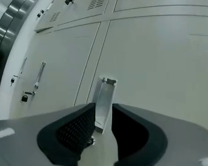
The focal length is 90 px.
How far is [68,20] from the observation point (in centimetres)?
30.6

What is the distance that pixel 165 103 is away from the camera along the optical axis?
13.0cm

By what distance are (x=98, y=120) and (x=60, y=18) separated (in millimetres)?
453

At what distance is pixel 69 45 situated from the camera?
26.7 centimetres

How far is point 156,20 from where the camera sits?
14.4 centimetres

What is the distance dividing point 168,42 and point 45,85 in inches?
14.21

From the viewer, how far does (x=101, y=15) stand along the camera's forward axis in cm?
22.0

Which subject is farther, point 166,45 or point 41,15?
point 41,15

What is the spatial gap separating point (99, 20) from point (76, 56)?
0.392 ft

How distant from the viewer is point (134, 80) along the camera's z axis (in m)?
0.158

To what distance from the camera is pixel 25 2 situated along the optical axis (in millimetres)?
376

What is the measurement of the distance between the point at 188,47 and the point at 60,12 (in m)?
0.536

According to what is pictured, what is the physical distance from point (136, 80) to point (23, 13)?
783 millimetres

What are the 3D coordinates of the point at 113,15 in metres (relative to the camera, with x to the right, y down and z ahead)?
(0.025, -0.173, 0.199)

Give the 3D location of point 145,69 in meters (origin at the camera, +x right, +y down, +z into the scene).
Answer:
(0.070, -0.021, 0.151)

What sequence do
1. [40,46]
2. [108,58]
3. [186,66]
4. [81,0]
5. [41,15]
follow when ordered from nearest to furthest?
[186,66] < [108,58] < [81,0] < [40,46] < [41,15]

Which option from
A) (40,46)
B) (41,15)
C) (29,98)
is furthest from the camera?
(41,15)

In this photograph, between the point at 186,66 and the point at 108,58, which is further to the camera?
the point at 108,58

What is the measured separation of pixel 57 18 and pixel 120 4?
0.347m

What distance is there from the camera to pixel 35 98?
1.046 ft

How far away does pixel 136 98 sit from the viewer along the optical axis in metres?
0.153

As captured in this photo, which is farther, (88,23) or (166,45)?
(88,23)

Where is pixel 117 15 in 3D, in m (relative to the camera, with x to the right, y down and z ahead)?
(0.034, -0.168, 0.193)
